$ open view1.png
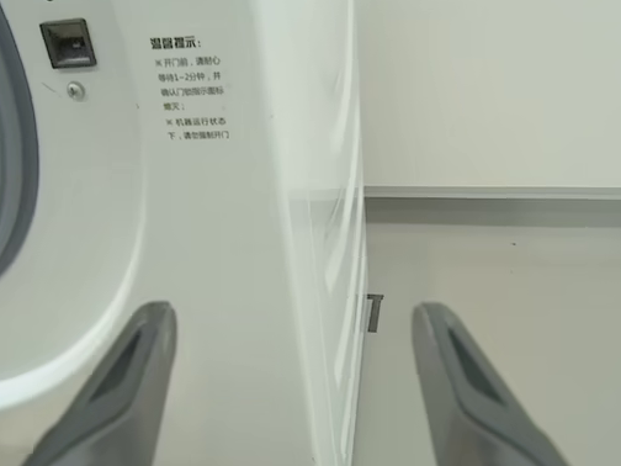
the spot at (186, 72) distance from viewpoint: 23.9 cm.
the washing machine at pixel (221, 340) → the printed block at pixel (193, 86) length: 13.7 cm.
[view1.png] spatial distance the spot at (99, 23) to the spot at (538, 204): 83.9 cm.
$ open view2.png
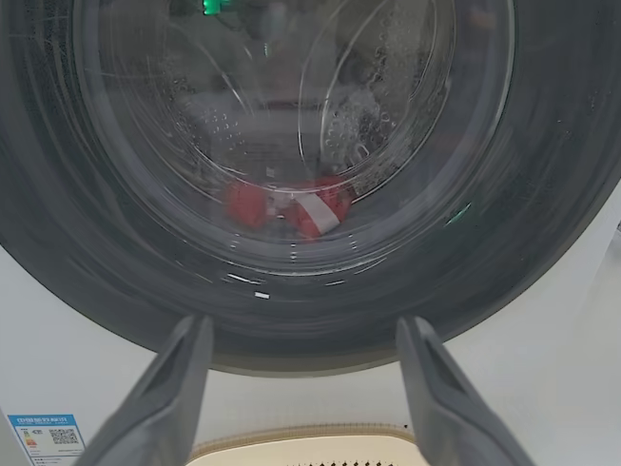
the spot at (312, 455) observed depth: 42.6 cm.
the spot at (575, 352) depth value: 74.8 cm.
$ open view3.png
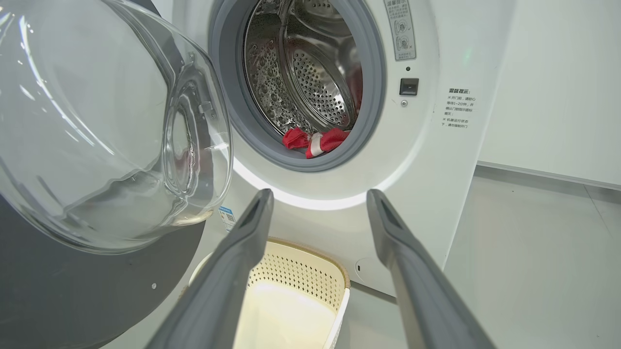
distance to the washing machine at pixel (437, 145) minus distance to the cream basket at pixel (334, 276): -15.6 cm.
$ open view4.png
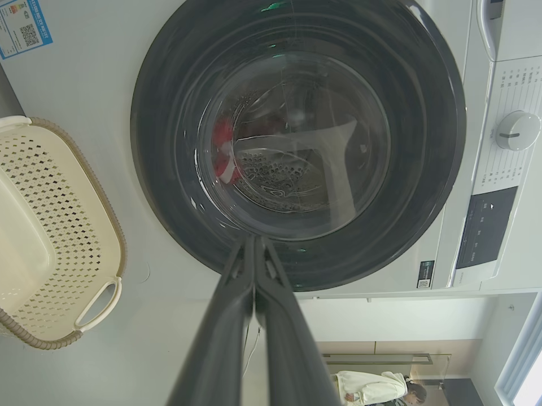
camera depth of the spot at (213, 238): 43.8 cm.
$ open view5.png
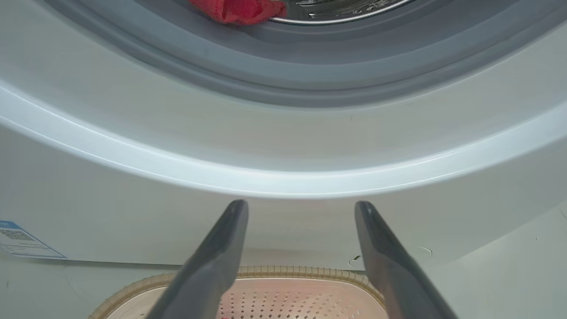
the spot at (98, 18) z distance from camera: 12.2 cm.
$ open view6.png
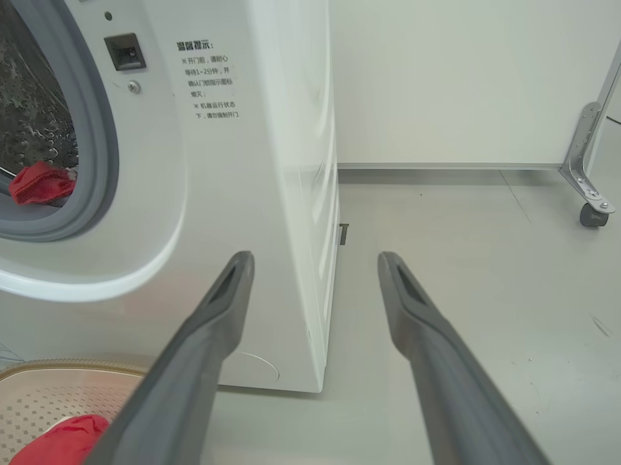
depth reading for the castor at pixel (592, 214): 65.5 cm.
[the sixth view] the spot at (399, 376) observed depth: 46.1 cm.
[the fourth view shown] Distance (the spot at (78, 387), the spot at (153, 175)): 45.7 cm.
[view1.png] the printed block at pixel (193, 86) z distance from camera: 24.2 cm.
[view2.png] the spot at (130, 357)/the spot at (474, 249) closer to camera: The spot at (474, 249).
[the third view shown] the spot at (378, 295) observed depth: 50.5 cm.
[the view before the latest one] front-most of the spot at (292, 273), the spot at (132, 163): The spot at (132, 163).
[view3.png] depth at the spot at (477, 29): 21.6 cm.
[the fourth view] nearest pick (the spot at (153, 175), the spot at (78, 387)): The spot at (153, 175).
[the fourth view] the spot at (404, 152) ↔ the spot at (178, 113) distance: 30.2 cm.
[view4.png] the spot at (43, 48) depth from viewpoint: 33.3 cm.
